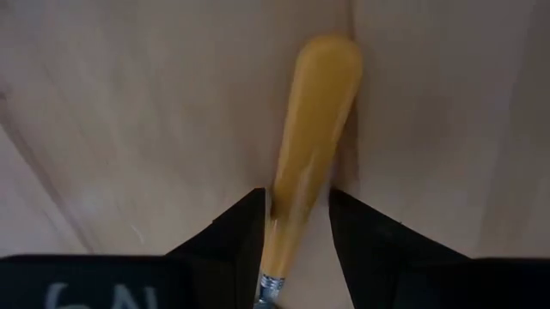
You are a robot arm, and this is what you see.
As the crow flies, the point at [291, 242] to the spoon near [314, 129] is 52 millimeters.
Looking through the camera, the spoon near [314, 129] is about 90 millimeters away.
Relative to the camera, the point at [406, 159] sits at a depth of 101 millimeters.
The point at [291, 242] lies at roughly 116 millimeters from the camera.
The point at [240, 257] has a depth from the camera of 61 millimeters.
